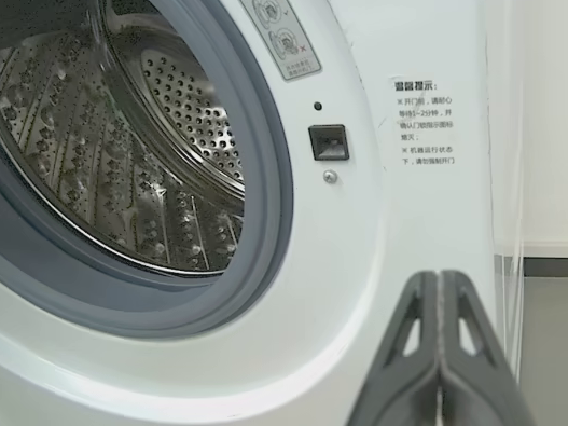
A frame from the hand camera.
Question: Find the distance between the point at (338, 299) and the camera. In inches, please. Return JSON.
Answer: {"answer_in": 15.3}

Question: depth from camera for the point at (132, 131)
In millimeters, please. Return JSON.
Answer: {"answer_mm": 850}

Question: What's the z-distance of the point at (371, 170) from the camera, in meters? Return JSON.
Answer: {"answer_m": 0.328}

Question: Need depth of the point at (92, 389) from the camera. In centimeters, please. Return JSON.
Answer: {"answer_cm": 55.5}

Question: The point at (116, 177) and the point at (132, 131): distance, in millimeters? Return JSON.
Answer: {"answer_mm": 79}

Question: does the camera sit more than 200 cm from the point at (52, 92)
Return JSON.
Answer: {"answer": false}

